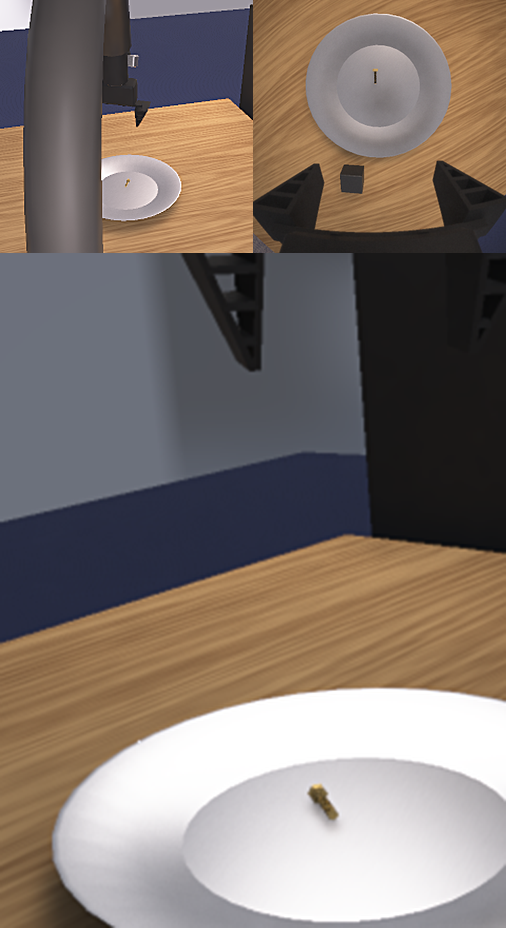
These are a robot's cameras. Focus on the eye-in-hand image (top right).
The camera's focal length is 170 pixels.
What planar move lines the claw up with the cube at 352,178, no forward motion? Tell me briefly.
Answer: Move the gripper 45 millimetres to the left and 144 millimetres down.
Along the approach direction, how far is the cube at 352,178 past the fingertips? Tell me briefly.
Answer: Approximately 149 millimetres.
